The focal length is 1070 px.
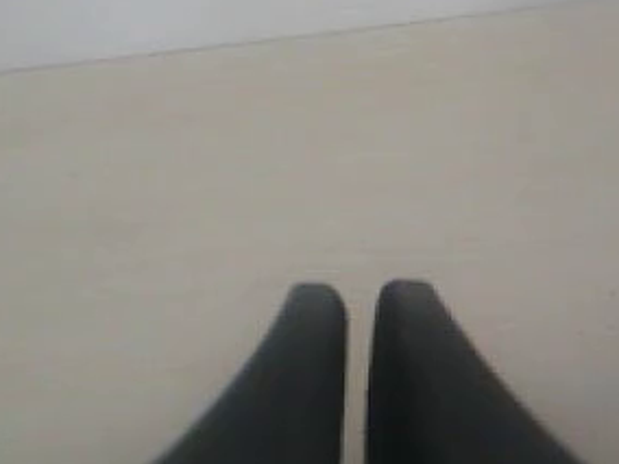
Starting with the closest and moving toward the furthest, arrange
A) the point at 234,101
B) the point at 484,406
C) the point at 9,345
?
1. the point at 484,406
2. the point at 9,345
3. the point at 234,101

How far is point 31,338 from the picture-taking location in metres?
0.440

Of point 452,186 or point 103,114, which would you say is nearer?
point 452,186

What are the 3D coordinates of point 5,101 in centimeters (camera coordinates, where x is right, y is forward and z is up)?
(-17.3, 62.1, 7.5)

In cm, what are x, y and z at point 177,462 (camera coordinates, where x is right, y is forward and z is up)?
(-0.9, 7.8, -1.6)

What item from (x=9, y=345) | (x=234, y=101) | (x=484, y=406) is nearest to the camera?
(x=484, y=406)

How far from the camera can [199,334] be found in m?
0.430

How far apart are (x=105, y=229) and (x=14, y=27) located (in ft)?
0.656

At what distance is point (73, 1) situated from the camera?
629mm

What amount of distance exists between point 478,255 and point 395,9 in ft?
0.809

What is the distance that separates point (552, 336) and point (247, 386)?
0.326 meters

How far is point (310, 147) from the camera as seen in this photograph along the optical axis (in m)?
0.538

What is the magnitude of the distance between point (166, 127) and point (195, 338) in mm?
177

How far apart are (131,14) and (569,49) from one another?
0.847ft

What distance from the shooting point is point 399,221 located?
1.556ft

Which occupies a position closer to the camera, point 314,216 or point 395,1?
point 314,216

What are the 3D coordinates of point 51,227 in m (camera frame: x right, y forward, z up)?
(-0.119, 0.506, 0.003)

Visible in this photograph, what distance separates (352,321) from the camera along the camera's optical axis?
0.105 m

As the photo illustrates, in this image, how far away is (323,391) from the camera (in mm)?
92

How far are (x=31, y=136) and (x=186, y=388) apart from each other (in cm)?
23.3

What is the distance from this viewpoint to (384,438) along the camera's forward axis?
10.0 cm

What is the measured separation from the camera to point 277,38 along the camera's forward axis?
0.648 m

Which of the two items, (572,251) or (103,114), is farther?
(103,114)
